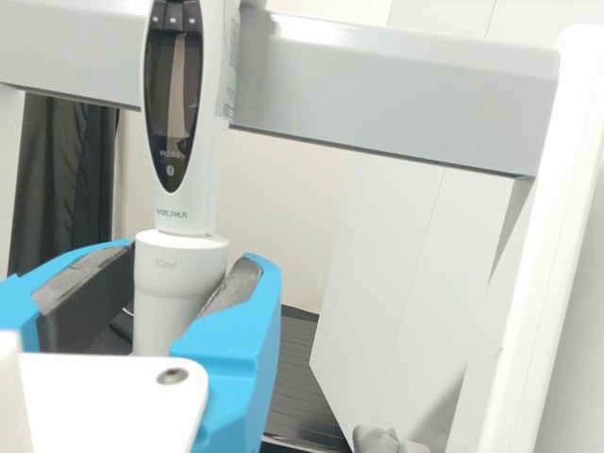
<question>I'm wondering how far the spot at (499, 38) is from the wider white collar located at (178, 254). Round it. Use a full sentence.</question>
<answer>The distance separating the wider white collar located at (178, 254) and the spot at (499, 38) is roughly 25 cm.</answer>
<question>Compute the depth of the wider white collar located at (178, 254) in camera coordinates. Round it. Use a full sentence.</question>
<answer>The distance between the lens and the wider white collar located at (178, 254) is 11 cm.</answer>
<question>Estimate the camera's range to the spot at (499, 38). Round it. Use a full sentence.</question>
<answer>Measured from the camera, the spot at (499, 38) is 26 cm away.</answer>
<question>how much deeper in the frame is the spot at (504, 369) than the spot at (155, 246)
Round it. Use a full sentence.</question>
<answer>How much farther the spot at (504, 369) is than the spot at (155, 246) from the camera: 5 cm.</answer>
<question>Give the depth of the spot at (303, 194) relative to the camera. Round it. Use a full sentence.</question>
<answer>The spot at (303, 194) is at a depth of 103 cm.</answer>
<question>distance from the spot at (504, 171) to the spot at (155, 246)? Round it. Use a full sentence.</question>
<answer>The vector from the spot at (504, 171) to the spot at (155, 246) has a length of 14 cm.</answer>
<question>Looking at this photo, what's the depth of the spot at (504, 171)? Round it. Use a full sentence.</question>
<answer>The spot at (504, 171) lies at roughly 17 cm from the camera.</answer>
